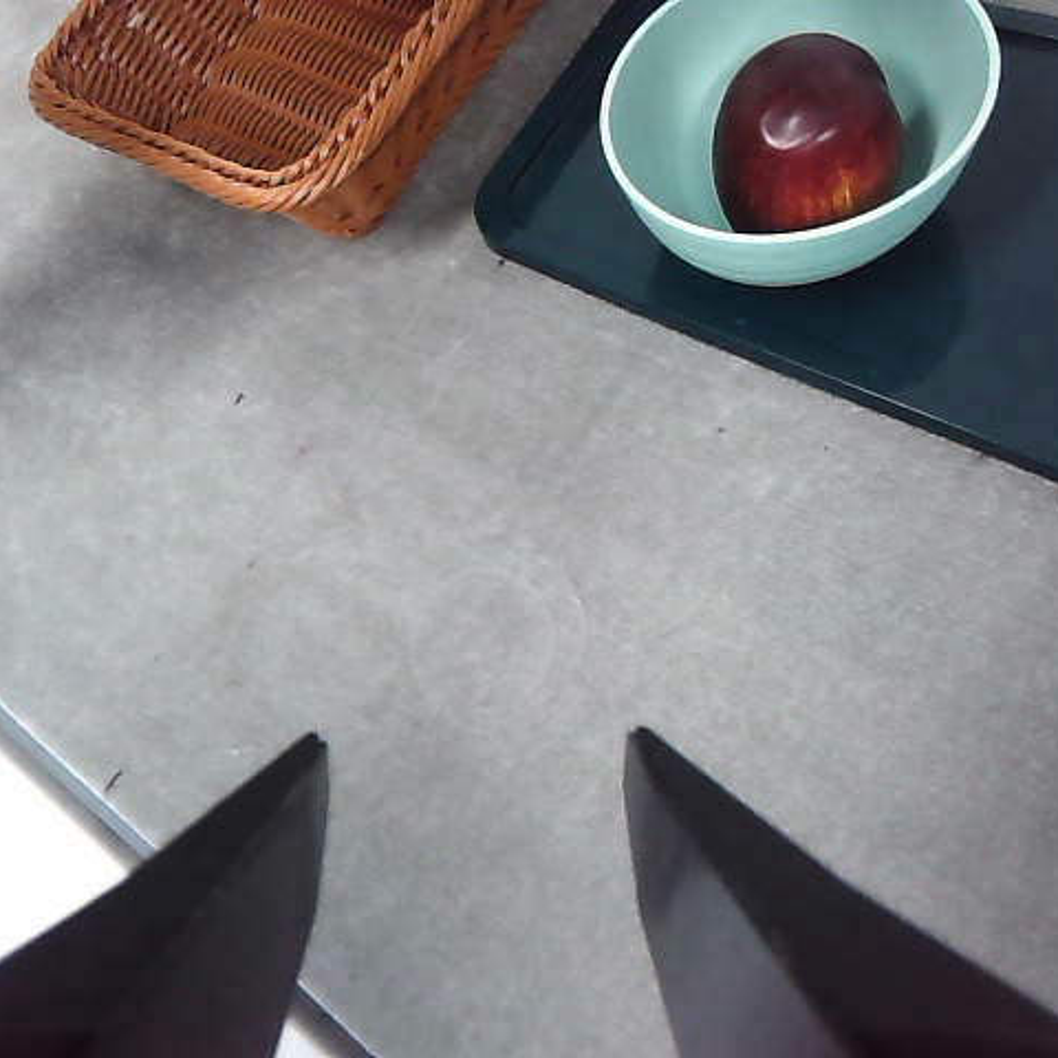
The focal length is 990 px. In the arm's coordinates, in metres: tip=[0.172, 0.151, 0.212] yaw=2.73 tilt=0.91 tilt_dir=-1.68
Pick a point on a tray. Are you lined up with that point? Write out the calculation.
Tray: pixel (999, 331)
Spot straight below the gripper: (709, 926)
Offset right in the image: about 0.111 m
Offset up in the image: about 0.175 m
Image right, in the arm's axes = (cos(yaw), sin(yaw)) = (cos(2.73), sin(2.73)) = (-0.916, 0.400)
Image up, in the arm's axes = (-sin(yaw), cos(yaw)) = (-0.400, -0.916)
Move = offset right * image right + offset up * image up = 0.111 * (-0.916, 0.400) + 0.175 * (-0.400, -0.916) = (-0.172, -0.116) m
Target = tip + move = (0.172, 0.151) + (-0.172, -0.116) = (0.000, 0.035) m
Distance to move = sqrt((-0.172)^2 + (-0.116)^2) = 0.207 m
Lined up (within 0.02 m)? 0.207 >= 0.02, so no
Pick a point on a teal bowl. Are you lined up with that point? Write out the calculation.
Teal bowl: pixel (935, 54)
Spot straight below the gripper: (709, 926)
Offset right in the image: about 0.105 m
Offset up in the image: about 0.253 m
Image right, in the arm's axes = (cos(yaw), sin(yaw)) = (cos(2.73), sin(2.73)) = (-0.916, 0.400)
Image up, in the arm's axes = (-sin(yaw), cos(yaw)) = (-0.400, -0.916)
Move = offset right * image right + offset up * image up = 0.105 * (-0.916, 0.400) + 0.253 * (-0.400, -0.916) = (-0.197, -0.190) m
Target = tip + move = (0.172, 0.151) + (-0.197, -0.190) = (-0.025, -0.039) m
Distance to move = sqrt((-0.197)^2 + (-0.190)^2) = 0.274 m
Lined up (within 0.02 m)? 0.274 >= 0.02, so no
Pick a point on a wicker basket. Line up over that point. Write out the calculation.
Wicker basket: pixel (300, 109)
Spot straight below the gripper: (709, 926)
Offset right in the image: about -0.143 m
Offset up in the image: about 0.350 m
Image right, in the arm's axes = (cos(yaw), sin(yaw)) = (cos(2.73), sin(2.73)) = (-0.916, 0.400)
Image up, in the arm's axes = (-sin(yaw), cos(yaw)) = (-0.400, -0.916)
Move = offset right * image right + offset up * image up = -0.143 * (-0.916, 0.400) + 0.350 * (-0.400, -0.916) = (-0.009, -0.378) m
Target = tip + move = (0.172, 0.151) + (-0.009, -0.378) = (0.163, -0.227) m
Distance to move = sqrt((-0.009)^2 + (-0.378)^2) = 0.378 m
Lined up before the move (within 0.02 m)? 0.378 >= 0.02, so no
